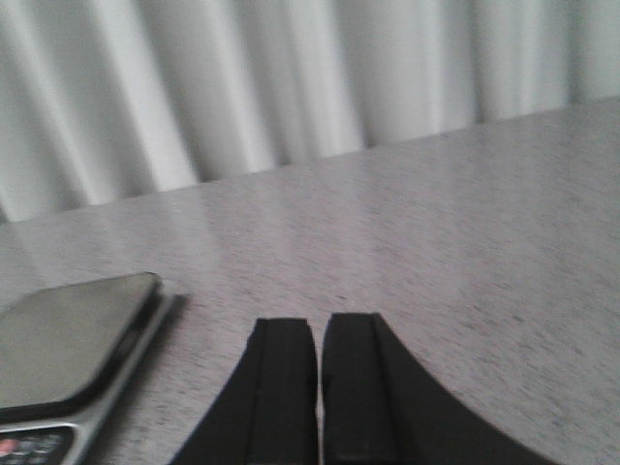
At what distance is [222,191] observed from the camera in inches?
26.09

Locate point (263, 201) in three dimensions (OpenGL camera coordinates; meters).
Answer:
(-0.053, 0.024, -0.591)

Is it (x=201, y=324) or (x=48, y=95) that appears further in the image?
(x=48, y=95)

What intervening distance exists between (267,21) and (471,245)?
1.372 feet

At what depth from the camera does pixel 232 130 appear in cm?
70.5

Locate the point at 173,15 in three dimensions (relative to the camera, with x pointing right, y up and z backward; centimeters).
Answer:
(-17.6, 27.3, -63.7)

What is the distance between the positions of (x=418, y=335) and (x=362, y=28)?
1.488 ft

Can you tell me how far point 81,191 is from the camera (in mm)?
756

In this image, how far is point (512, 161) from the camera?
0.528m

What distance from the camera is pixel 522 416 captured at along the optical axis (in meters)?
0.249

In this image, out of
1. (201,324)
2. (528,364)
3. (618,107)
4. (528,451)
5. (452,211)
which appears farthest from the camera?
(618,107)

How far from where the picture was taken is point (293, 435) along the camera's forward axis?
0.233 ft

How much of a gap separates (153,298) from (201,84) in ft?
1.285

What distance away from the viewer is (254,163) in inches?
28.07

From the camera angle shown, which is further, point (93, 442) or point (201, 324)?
point (201, 324)

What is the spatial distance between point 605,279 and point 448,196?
0.185 m

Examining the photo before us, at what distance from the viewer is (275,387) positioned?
8.2 centimetres
